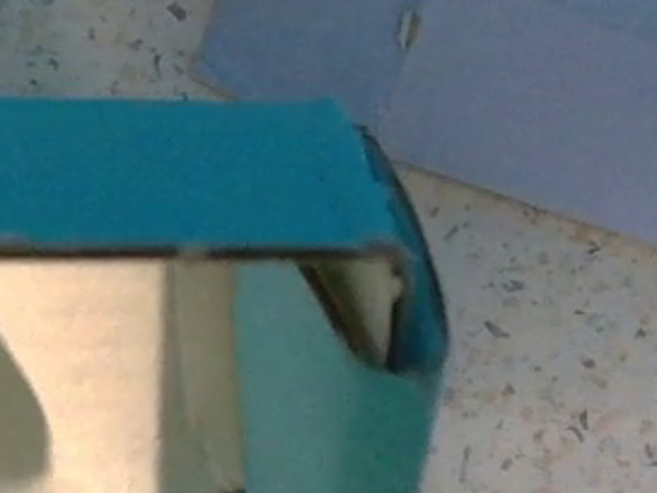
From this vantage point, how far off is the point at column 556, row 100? approx. 15 centimeters
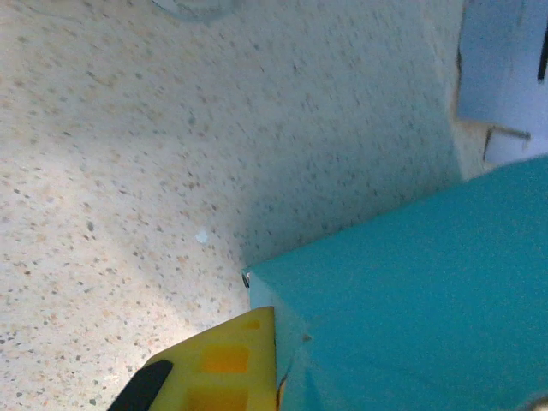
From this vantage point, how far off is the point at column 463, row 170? approx. 25 centimeters
